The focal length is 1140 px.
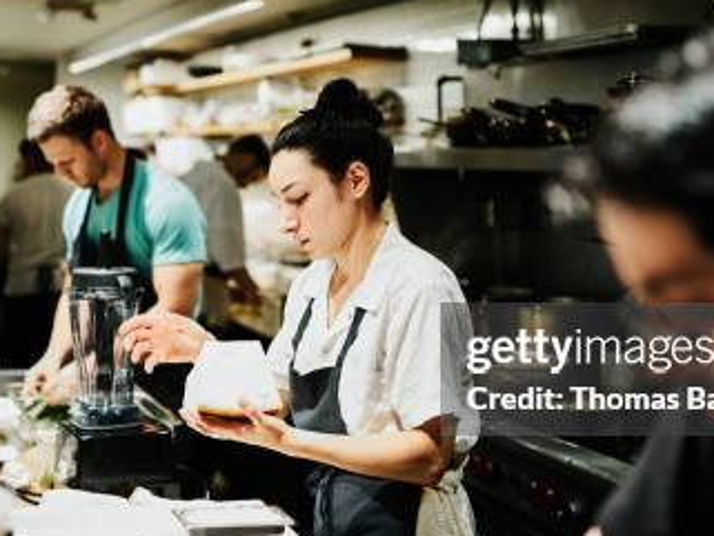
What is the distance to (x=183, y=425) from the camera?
2.72m

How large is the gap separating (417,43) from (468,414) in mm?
4427

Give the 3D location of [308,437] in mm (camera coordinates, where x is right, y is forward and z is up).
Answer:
(-90, 2102, -309)

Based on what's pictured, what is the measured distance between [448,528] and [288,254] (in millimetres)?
5443

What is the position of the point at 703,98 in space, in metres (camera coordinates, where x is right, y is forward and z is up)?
(0.26, 0.86, 0.13)

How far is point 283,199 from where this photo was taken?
2365mm

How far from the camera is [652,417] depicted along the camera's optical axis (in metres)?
3.74

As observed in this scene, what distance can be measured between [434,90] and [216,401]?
435 centimetres

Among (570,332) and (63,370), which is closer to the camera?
(63,370)

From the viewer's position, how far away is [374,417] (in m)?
2.26

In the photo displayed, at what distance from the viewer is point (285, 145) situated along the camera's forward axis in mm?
2364

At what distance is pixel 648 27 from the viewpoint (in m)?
3.79

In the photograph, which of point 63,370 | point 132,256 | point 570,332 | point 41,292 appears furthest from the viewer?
point 41,292

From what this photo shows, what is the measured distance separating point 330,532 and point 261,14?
6.04 metres

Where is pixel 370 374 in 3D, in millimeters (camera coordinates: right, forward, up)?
(26, 2270, -211)

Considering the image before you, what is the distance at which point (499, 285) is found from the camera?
5.52 m

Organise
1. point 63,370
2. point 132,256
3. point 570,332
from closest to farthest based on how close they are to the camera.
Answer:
point 63,370
point 132,256
point 570,332

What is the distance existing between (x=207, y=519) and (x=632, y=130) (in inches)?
47.4

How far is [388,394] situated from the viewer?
2.25 metres

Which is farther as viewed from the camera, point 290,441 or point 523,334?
point 523,334

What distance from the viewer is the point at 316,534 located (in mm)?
2377

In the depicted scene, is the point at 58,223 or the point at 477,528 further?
the point at 58,223

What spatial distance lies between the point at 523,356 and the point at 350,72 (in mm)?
3262
